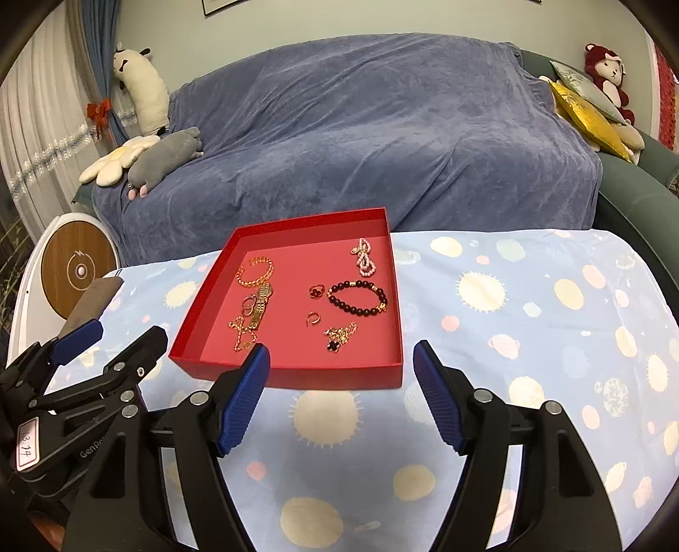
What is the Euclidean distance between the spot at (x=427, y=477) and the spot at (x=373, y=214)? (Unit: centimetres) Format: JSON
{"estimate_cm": 32.9}

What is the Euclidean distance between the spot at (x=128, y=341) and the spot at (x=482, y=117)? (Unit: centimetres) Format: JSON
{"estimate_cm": 128.7}

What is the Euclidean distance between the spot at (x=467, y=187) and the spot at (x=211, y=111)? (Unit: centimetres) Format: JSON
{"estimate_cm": 134.4}

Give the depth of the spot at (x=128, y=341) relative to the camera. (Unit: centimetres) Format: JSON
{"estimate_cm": 31.2}

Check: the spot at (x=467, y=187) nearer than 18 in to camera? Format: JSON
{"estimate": false}

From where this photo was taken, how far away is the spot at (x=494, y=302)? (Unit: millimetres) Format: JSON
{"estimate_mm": 273}

